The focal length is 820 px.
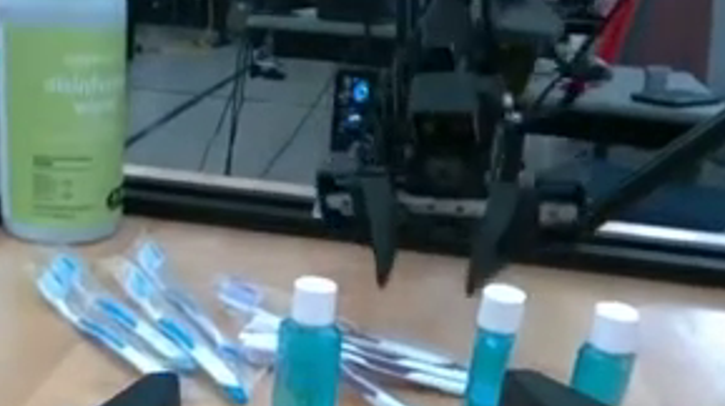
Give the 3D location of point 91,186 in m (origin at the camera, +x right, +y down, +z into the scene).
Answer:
(-0.230, -0.014, 0.669)

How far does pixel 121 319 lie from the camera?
534 millimetres

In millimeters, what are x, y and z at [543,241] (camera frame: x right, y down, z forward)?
(159, 36, 758)

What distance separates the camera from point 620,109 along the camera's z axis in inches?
50.61

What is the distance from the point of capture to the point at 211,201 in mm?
779

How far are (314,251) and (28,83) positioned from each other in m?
0.28

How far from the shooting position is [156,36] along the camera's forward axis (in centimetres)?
565.1

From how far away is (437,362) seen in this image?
0.53 metres

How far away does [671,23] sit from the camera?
262.9cm

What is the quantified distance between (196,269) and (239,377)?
185 mm

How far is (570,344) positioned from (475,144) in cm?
16.4

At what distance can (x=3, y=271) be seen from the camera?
601 millimetres

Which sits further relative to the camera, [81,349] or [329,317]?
[81,349]

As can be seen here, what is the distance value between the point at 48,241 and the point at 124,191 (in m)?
0.12

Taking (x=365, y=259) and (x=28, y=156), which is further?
(x=365, y=259)

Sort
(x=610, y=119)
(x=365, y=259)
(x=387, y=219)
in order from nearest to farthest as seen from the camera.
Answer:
(x=387, y=219) < (x=365, y=259) < (x=610, y=119)

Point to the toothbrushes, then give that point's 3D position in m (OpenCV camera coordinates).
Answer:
(166,327), at (-0.132, 0.083, 0.531)

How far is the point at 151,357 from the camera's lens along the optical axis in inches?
19.48
